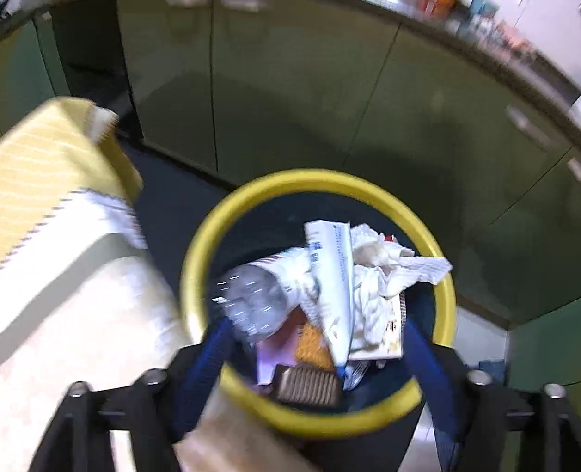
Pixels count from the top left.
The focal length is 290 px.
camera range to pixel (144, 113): 35.7 inches
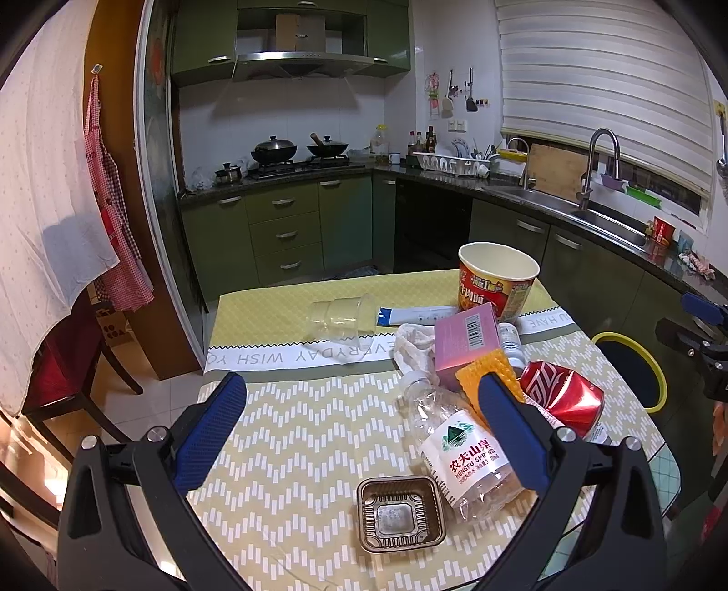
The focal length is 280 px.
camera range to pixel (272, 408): 11.7 inches
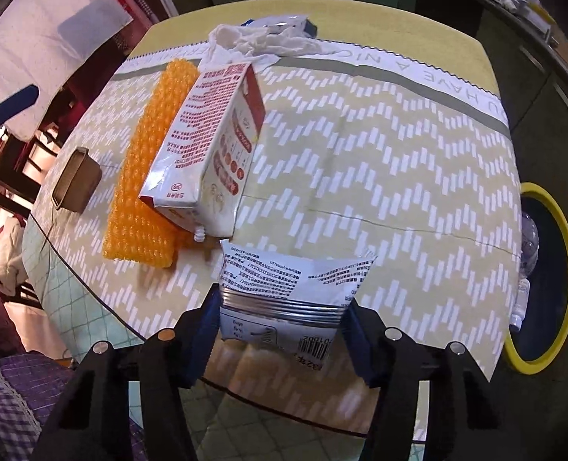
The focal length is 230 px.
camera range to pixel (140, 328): 5.0 inches
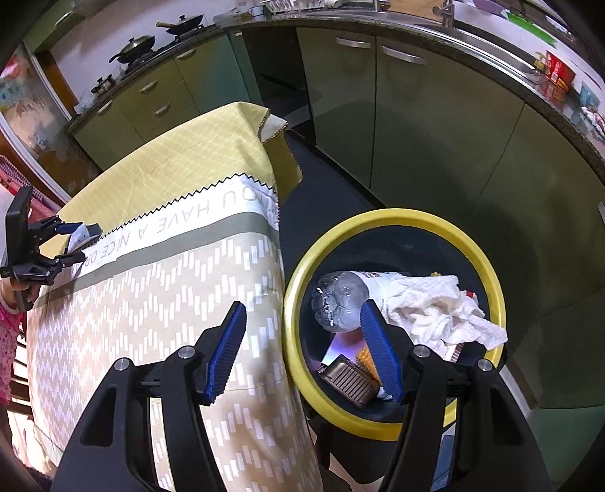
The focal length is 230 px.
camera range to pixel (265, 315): 6.7 inches
